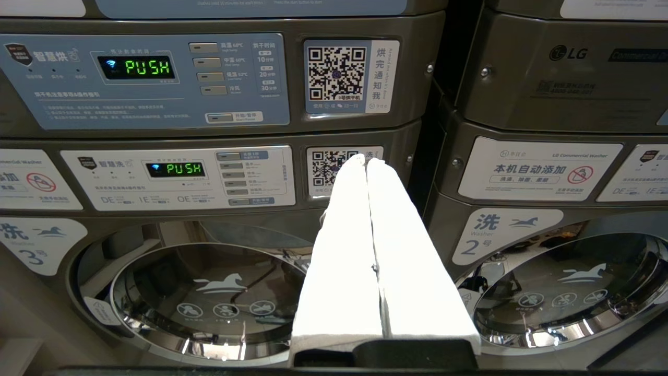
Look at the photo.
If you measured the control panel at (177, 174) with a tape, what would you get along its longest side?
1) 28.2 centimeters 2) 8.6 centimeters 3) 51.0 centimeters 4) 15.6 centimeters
1)
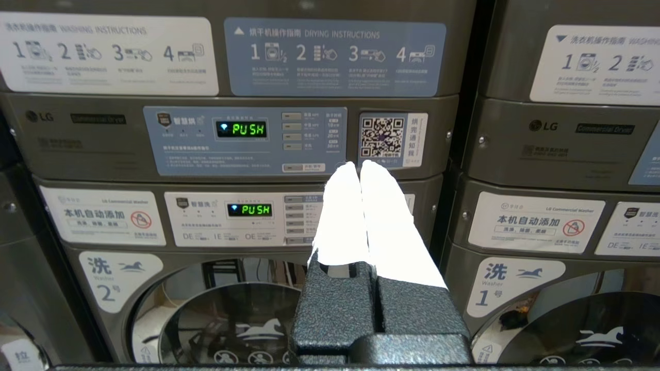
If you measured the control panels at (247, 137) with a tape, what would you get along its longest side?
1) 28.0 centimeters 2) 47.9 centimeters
1)
